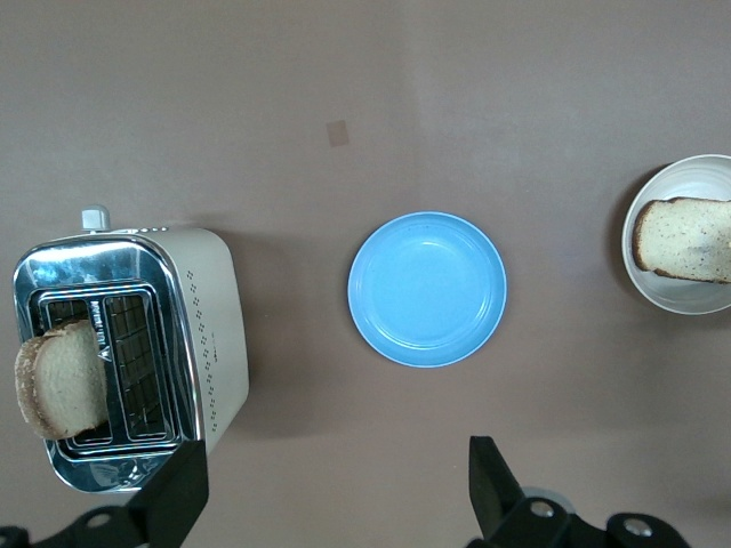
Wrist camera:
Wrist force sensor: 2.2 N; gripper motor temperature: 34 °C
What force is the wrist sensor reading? The wrist force sensor reads 2.2 N.
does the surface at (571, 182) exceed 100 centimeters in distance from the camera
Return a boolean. False
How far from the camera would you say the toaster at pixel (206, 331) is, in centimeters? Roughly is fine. Roughly 45 centimeters from the viewpoint.
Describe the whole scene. A toaster, a blue plate and a white dish sit on a plain brownish-grey surface, seen from above. One slice of bread is at the toaster and another is on the white dish. Dark robot gripper parts show along the bottom edge.
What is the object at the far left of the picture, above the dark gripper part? It is a toaster with a shiny metal top and a white side.
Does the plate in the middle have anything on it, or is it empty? It is empty.
